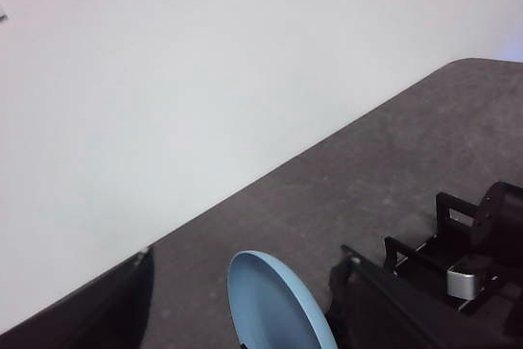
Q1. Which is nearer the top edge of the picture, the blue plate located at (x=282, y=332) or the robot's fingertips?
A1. The robot's fingertips.

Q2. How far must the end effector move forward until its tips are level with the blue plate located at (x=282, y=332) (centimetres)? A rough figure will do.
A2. 28 centimetres.

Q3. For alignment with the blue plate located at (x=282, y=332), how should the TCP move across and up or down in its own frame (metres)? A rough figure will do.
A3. Right: 0.04 metres and down: 0.27 metres.

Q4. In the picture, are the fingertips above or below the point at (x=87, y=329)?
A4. Above.

